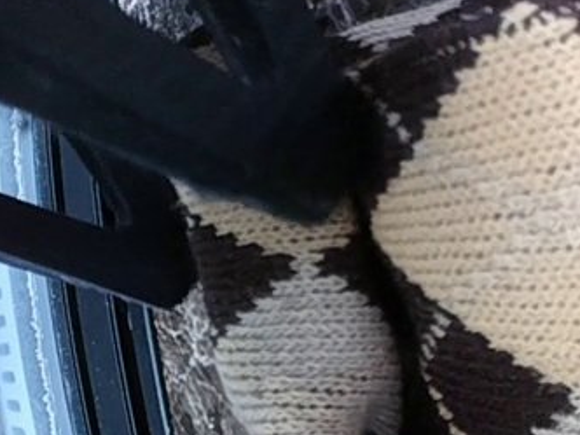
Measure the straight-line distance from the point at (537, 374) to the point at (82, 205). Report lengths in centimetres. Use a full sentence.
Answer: The 3D distance between the point at (537, 374) and the point at (82, 205) comes to 13.9 cm.
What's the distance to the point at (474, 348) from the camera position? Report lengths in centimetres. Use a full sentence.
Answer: The camera sees the point at (474, 348) at a depth of 6.0 cm.
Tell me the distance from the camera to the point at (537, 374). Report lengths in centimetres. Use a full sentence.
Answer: The distance from the camera to the point at (537, 374) comes out to 5.5 cm.
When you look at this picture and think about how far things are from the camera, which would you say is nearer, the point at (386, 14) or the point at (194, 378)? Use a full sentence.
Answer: Looking at the point at (386, 14) and the point at (194, 378), the camera sits closer to the point at (386, 14).
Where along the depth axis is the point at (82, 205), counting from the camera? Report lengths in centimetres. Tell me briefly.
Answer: The point at (82, 205) is at a depth of 16.5 cm.
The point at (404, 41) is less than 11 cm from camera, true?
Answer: yes
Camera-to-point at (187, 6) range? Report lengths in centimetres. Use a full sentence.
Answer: The z-distance from the camera to the point at (187, 6) is 12.9 cm.
